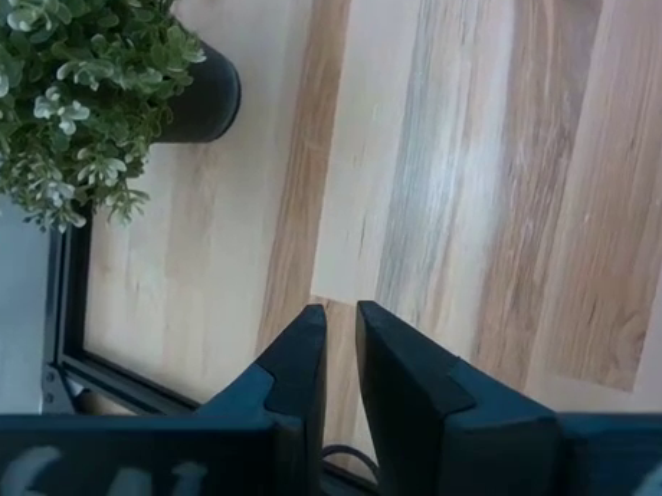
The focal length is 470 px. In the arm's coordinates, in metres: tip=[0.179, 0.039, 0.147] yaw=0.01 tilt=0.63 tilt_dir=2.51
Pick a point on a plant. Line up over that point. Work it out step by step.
Plant: pixel (19, 72)
Spot straight below the gripper: (467, 279)
Offset right in the image ≈ -0.122 m
Offset up in the image ≈ 0.081 m
Image right, in the arm's axes = (cos(yaw), sin(yaw)) = (cos(0.01), sin(0.01)) = (1.000, 0.010)
Image up, in the arm's axes = (-sin(yaw), cos(yaw)) = (-0.010, 1.000)
Move = offset right × image right + offset up × image up = -0.122 × (1.000, 0.010) + 0.081 × (-0.010, 1.000) = (-0.123, 0.080) m
Target = tip + move = (0.179, 0.039) + (-0.123, 0.080) = (0.056, 0.119) m
Distance to move = √((-0.123)² + 0.080²) = 0.147 m
Already lined up (within 0.02 m)? 0.147 ≥ 0.02, so no
